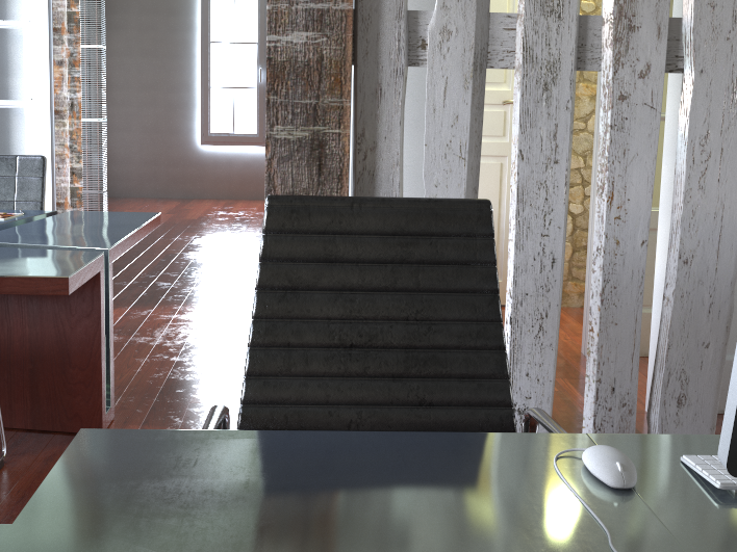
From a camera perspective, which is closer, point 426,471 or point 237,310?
point 426,471

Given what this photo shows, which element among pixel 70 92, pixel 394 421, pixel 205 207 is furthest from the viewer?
pixel 205 207

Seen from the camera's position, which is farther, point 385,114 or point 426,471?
point 385,114

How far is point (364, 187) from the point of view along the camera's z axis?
200 cm

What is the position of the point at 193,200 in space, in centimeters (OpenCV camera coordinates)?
(-219, -95, 1144)

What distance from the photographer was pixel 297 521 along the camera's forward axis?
3.35 feet

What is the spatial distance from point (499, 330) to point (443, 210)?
24cm

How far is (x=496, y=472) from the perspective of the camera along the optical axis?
118cm

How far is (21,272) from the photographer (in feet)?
9.21

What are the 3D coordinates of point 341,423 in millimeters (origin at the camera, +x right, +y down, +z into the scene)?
(-47, 260, 1639)

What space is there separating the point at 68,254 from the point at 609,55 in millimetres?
2004

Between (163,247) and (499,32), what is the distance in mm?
5974

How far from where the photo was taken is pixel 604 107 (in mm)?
2008

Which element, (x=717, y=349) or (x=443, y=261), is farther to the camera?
(x=717, y=349)

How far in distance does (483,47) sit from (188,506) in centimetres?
127

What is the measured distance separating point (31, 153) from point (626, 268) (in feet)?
12.8

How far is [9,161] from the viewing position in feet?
14.8

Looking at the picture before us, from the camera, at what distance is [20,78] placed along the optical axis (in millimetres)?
5298

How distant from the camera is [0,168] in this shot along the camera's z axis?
14.7 ft

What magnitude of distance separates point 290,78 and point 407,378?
68 centimetres

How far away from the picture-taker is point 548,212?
2033mm

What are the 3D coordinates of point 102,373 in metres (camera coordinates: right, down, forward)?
(-0.94, 0.35, 3.27)

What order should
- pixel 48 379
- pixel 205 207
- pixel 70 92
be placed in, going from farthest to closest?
pixel 205 207, pixel 70 92, pixel 48 379
